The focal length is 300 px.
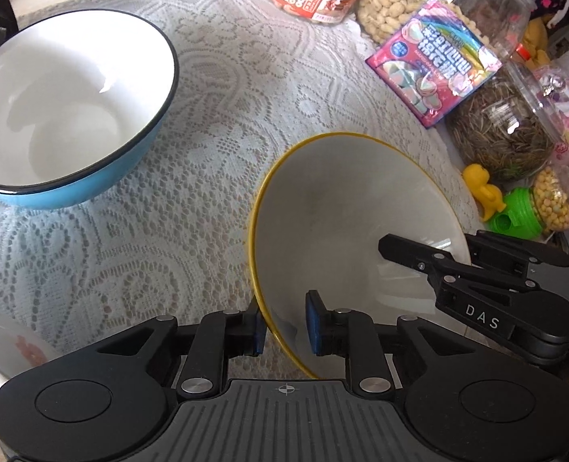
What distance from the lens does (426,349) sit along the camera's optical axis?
0.07 m

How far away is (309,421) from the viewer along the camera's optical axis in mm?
51

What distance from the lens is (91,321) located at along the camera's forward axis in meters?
0.14

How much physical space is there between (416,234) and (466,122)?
9.18 inches

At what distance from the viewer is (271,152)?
0.23 meters

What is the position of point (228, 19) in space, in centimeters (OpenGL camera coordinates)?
(-6.1, 22.7, -26.2)

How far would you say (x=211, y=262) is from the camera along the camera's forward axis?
7.19 inches

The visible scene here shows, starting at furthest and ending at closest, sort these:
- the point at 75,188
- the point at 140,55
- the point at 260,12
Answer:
the point at 260,12
the point at 140,55
the point at 75,188

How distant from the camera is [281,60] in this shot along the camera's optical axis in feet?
0.89

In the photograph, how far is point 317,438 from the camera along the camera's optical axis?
4.6 centimetres

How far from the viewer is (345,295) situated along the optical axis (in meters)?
0.19

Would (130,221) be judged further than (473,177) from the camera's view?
No

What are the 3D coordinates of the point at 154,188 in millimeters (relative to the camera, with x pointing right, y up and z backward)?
(-85, 27, -182)

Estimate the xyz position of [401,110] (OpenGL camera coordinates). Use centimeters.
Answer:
(13.9, 14.3, -31.8)

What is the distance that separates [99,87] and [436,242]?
26.5 cm

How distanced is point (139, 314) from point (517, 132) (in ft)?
1.37

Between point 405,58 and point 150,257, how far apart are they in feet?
1.14

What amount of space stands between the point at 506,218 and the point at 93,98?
0.45 meters

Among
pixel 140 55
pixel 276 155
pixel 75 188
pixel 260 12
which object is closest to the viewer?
pixel 75 188

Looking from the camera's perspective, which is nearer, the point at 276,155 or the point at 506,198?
the point at 276,155

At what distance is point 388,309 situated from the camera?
18.9cm

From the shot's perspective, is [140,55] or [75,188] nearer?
[75,188]

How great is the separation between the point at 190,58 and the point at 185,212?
149 millimetres
